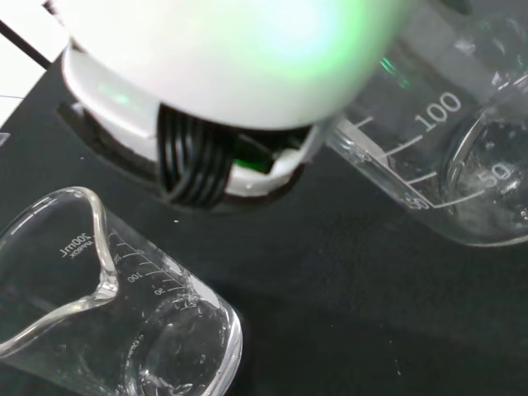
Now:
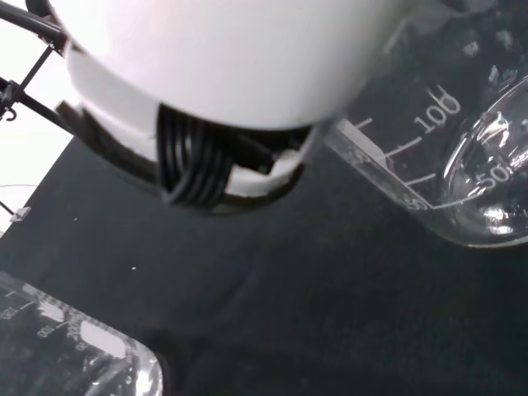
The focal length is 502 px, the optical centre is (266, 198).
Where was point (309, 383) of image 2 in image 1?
[392, 344]
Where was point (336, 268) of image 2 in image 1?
[407, 254]
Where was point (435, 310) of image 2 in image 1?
[503, 300]
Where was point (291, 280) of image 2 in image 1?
[362, 258]
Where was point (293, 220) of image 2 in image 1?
[356, 205]
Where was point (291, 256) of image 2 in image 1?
[359, 238]
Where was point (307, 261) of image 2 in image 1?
[376, 244]
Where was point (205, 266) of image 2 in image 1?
[263, 232]
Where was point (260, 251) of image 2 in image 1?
[324, 227]
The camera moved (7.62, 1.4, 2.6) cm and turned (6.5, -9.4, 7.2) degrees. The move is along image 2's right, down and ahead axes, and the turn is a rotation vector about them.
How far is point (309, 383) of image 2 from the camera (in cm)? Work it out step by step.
In image 1: (392, 344)
Lens distortion: small
Corrected for the turn = (392, 344) rotated by (-6.5, 9.4, -7.2) degrees = (515, 395)
Parallax in x = 515 − 309 = 206 px
Pixels from centre = 515 − 266 = 249 px
Depth = (focal length × move right − pixels from centre × move ahead) / parallax = (502 × 7.62 − 249 × 2.6) / 206 = (3825.24 − 647.4) / 206 = 3177.84 / 206 = 15.4 cm
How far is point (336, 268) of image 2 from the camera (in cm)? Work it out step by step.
In image 1: (407, 254)
Lens distortion: small
Corrected for the turn = (407, 254) rotated by (-6.5, 9.4, -7.2) degrees = (515, 293)
Parallax in x = 515 − 336 = 179 px
Pixels from centre = 515 − 266 = 249 px
Depth = (focal length × move right − pixels from centre × move ahead) / parallax = (502 × 7.62 − 249 × 2.6) / 179 = (3825.24 − 647.4) / 179 = 3177.84 / 179 = 17.8 cm
